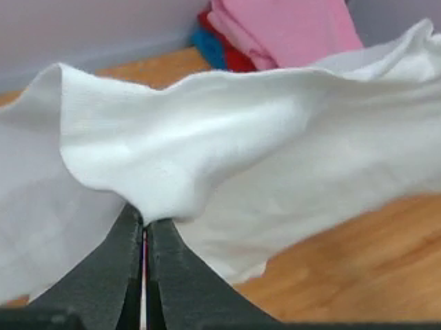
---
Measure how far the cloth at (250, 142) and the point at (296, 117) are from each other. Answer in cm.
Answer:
2
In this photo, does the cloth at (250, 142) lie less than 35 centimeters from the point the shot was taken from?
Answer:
Yes.
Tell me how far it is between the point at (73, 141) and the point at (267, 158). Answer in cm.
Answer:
6
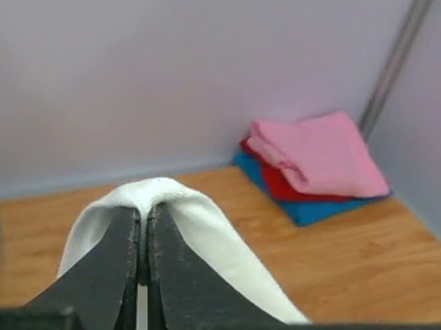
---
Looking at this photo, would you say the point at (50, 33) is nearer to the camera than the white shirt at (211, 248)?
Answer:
No.
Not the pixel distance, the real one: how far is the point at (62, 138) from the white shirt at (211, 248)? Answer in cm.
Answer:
82
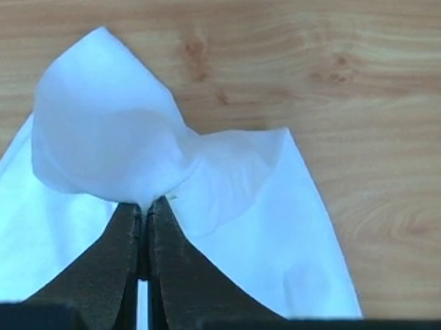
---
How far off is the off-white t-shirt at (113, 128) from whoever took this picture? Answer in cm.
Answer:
31
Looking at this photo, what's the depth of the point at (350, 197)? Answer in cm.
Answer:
35
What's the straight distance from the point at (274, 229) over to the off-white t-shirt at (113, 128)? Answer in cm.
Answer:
11
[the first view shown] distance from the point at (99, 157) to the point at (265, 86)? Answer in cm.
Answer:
5
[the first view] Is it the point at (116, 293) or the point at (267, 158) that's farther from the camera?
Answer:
point at (267, 158)
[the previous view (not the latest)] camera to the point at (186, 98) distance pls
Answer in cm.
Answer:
100
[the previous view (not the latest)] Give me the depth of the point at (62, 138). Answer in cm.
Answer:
93
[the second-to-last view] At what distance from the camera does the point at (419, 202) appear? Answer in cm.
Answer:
121
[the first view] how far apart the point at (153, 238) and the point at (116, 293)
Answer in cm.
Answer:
3
